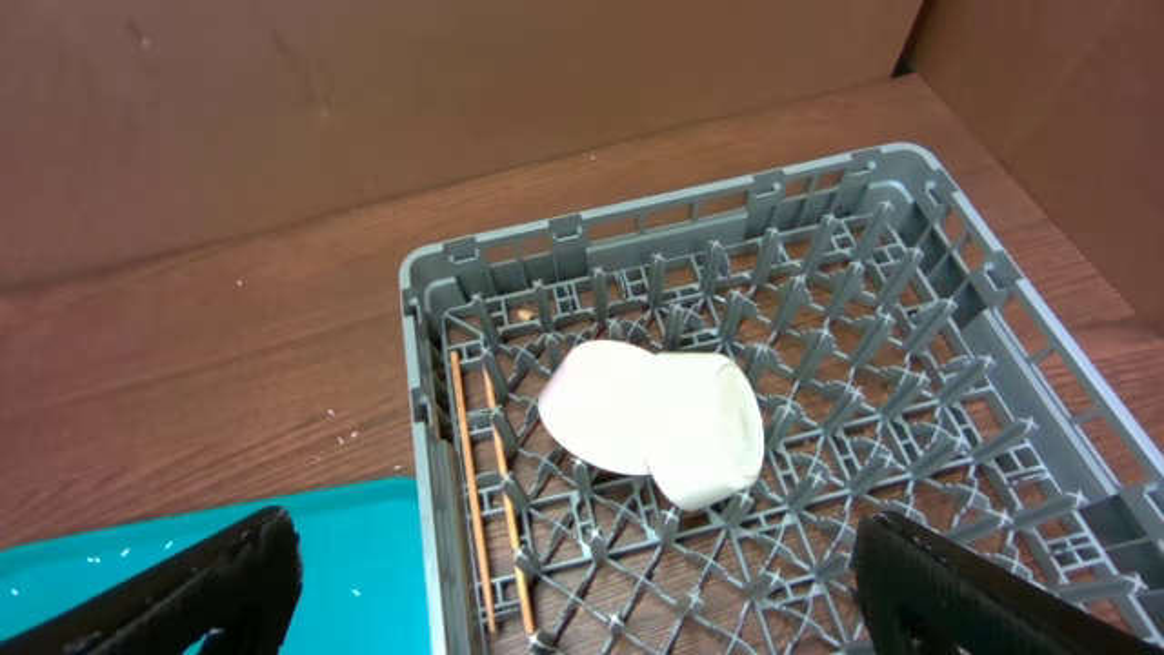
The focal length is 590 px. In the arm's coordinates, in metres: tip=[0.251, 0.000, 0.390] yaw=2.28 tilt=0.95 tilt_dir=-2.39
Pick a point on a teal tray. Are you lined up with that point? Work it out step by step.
Teal tray: pixel (361, 612)
Where the gripper would land, going straight down: (613, 637)
Gap right in the image ≈ -0.198 m
Gap up in the image ≈ 0.017 m
Image right, in the arm's axes = (cos(yaw), sin(yaw)) = (cos(2.28), sin(2.28)) = (-0.651, 0.759)
Image up, in the arm's axes = (-sin(yaw), cos(yaw)) = (-0.759, -0.651)
Move = gap right × image right + gap up × image up = -0.198 × (-0.651, 0.759) + 0.017 × (-0.759, -0.651) = (0.116, -0.161) m
Goal = tip + move = (0.251, 0.000) + (0.116, -0.161) = (0.367, -0.161) m
Distance to move = √(0.116² + (-0.161)²) = 0.198 m
Lined up (within 0.02 m)? 0.198 ≥ 0.02, so no
